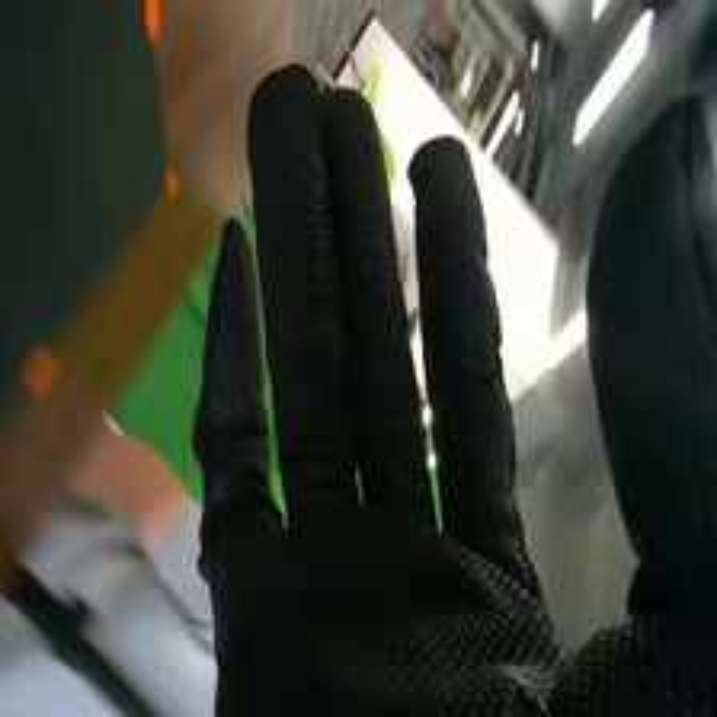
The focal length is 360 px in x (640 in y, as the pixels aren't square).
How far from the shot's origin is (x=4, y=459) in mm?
316
